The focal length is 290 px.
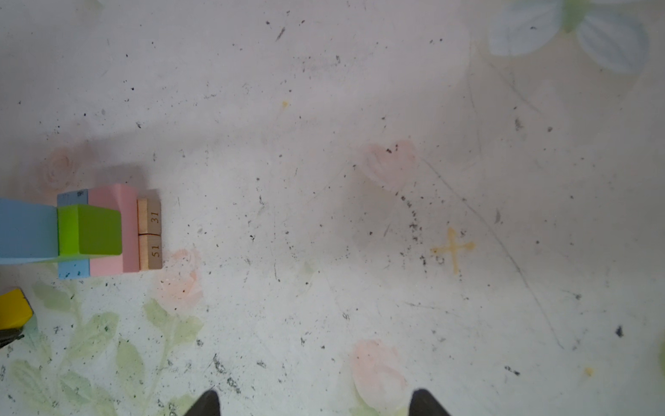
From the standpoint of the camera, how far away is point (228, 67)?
0.231m

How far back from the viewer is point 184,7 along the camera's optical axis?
24.6cm

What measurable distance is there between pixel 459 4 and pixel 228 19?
167 millimetres

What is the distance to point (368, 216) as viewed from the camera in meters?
0.196

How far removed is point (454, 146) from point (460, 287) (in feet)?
0.275

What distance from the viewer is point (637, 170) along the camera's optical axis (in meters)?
0.178

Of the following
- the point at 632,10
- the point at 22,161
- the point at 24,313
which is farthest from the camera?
the point at 22,161

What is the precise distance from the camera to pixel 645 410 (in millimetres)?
157

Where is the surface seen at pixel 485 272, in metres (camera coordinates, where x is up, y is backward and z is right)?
(-0.038, -0.180, 0.093)

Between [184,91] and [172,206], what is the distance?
87 mm

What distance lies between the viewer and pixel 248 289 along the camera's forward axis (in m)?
0.201

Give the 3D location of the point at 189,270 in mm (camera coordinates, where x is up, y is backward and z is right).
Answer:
(-46, -211, -110)

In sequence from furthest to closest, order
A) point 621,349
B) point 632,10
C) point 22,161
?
point 22,161
point 632,10
point 621,349

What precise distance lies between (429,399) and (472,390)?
0.116 meters

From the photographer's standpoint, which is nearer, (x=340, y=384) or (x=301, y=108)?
(x=340, y=384)

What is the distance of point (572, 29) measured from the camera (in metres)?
0.196

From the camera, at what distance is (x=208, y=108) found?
22.9cm

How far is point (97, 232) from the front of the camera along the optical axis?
17.4 cm

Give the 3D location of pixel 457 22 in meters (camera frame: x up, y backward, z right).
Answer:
(0.111, -0.208, 0.081)

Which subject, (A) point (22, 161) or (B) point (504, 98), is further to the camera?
(A) point (22, 161)

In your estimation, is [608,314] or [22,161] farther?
[22,161]

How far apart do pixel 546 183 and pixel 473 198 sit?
0.041 metres

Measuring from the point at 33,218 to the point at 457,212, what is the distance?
0.821 ft
